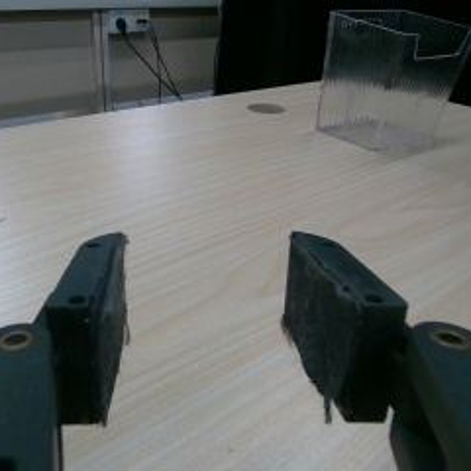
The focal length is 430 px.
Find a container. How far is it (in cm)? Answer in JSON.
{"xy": [399, 52], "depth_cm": 35.8}
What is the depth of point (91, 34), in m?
1.608
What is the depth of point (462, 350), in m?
0.064
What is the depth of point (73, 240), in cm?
26.3
